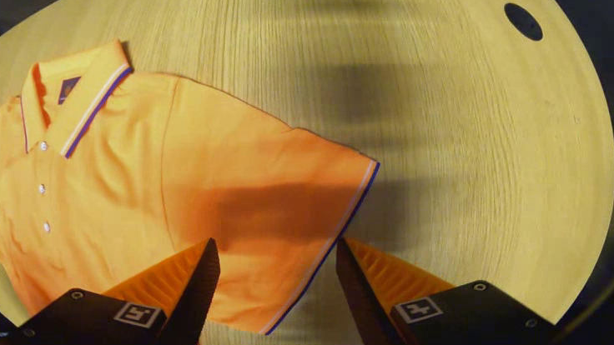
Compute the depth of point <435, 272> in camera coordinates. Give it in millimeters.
151 millimeters.
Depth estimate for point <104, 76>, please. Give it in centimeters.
15.8 centimeters.
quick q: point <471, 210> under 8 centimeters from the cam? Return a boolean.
False
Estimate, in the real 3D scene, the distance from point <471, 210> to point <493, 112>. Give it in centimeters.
8.1 centimeters.
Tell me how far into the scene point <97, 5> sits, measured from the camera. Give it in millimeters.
179 millimeters.
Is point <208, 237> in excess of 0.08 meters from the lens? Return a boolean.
True
